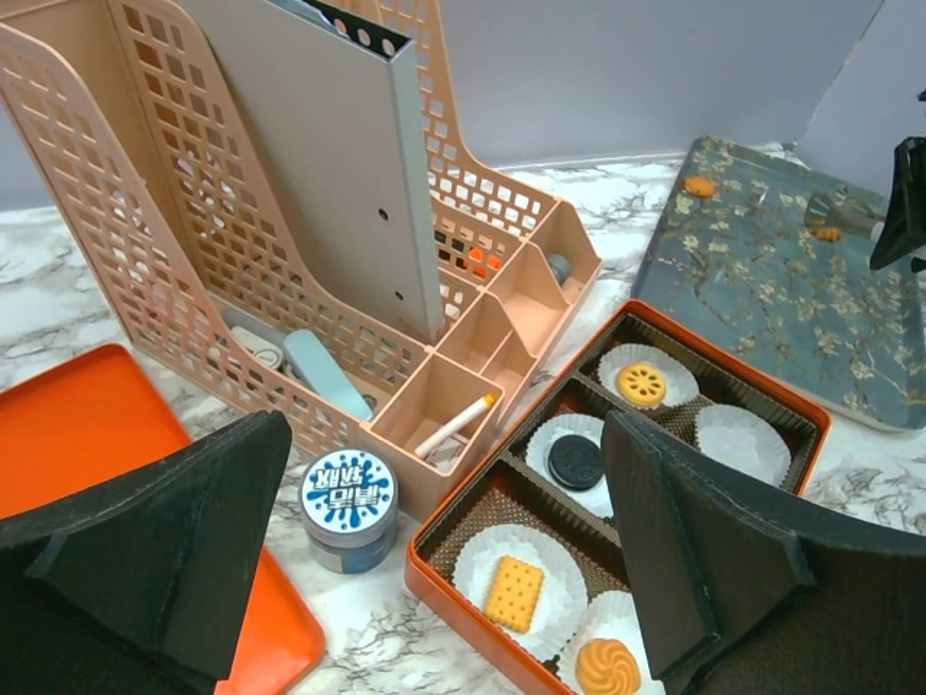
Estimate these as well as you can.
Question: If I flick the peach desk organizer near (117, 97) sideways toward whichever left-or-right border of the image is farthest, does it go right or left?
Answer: Right.

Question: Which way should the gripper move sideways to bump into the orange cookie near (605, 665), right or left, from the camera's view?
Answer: Right.

